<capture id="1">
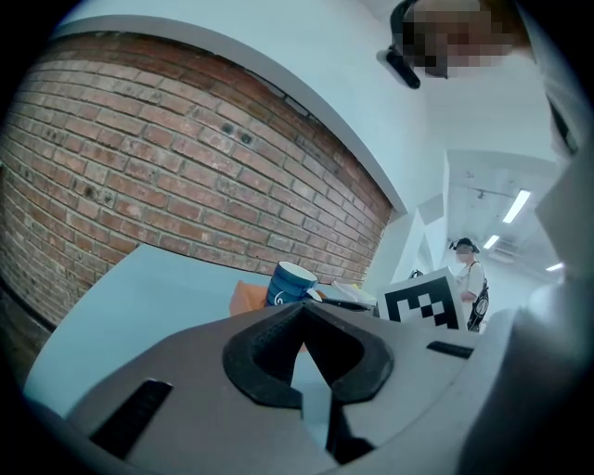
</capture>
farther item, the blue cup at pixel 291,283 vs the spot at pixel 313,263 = spot at pixel 313,263
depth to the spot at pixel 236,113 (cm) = 35
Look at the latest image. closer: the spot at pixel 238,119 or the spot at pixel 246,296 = spot at pixel 246,296
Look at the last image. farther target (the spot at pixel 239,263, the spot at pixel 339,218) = spot at pixel 339,218
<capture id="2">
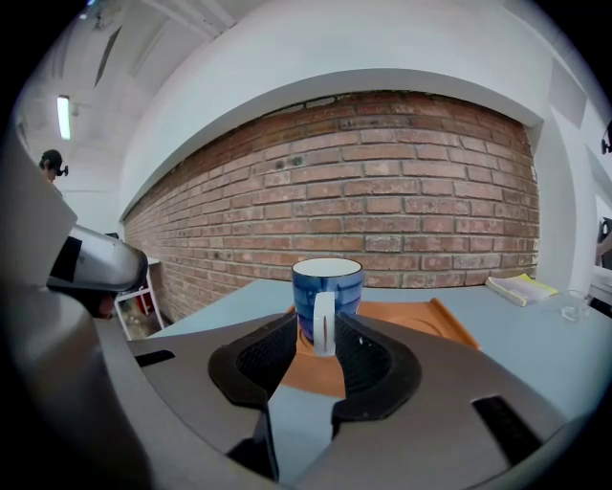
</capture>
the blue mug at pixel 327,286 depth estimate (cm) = 12
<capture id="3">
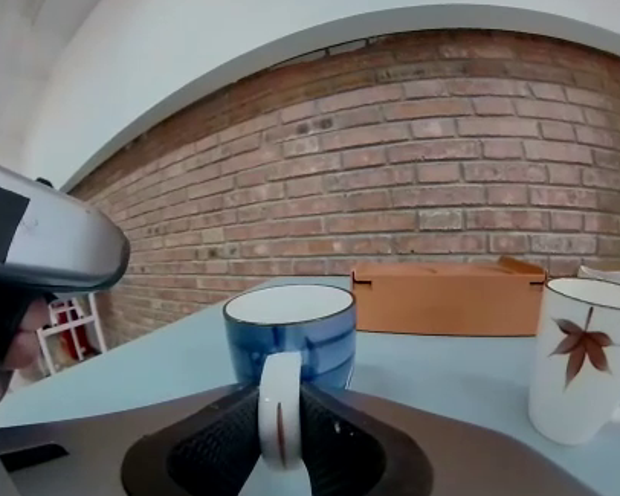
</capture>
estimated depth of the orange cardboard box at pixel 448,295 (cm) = 25
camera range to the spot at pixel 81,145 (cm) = 90
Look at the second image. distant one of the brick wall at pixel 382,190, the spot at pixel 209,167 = spot at pixel 209,167
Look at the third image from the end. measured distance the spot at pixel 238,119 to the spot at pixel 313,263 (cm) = 66
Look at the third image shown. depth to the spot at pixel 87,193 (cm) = 114
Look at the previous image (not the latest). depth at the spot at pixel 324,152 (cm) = 43
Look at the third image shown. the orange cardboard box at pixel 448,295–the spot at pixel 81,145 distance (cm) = 170
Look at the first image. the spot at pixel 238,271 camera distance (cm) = 48
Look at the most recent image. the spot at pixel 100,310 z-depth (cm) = 121
